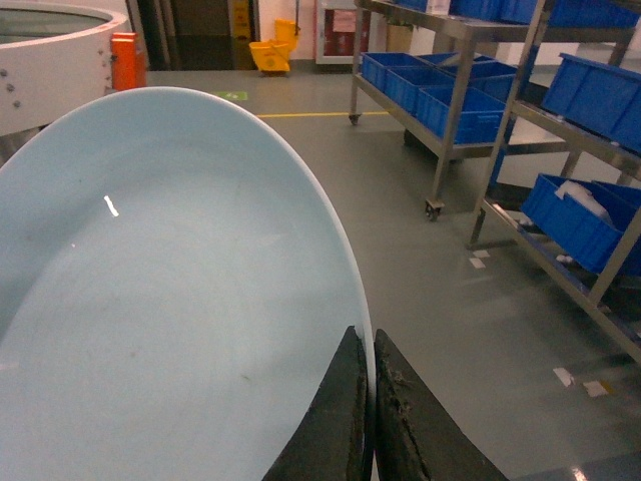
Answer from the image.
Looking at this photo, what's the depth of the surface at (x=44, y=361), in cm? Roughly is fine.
14 cm, roughly.
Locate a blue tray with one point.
(x=404, y=91)
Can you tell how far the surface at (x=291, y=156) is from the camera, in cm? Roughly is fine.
I'd estimate 11 cm.
